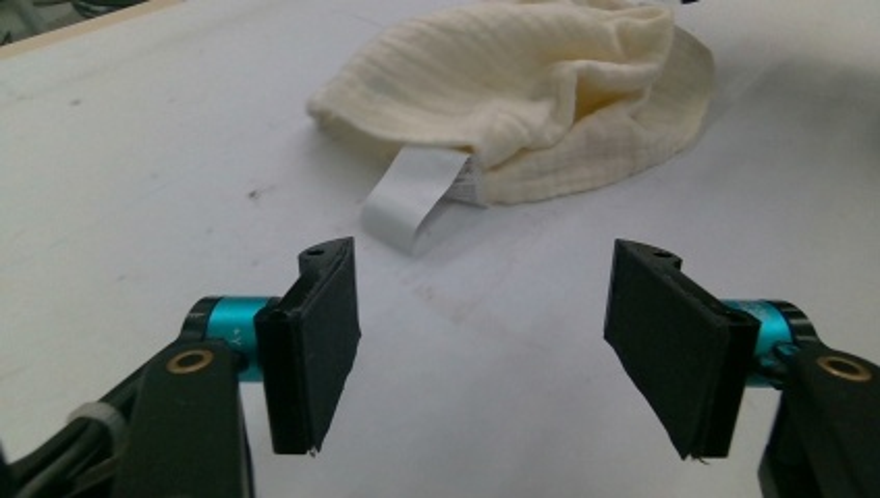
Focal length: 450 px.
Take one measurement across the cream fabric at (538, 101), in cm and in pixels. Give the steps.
Actual size: about 21.9 cm
Edge pixels: (310, 101), (706, 101)
Size in pixels = 706 - 310 = 396 px
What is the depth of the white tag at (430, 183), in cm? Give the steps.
Actual size: about 5.4 cm
Edge pixels: (366, 225), (467, 160)
Size in pixels = sqrt((467 - 366)^2 + (225 - 160)^2) = 120 px
Depth = focal length * actual size / size in pixels = 450 * 5.4 / 120 = 20.2 cm
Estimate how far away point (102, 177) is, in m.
0.228
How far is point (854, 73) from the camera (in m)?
0.294
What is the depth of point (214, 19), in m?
0.347
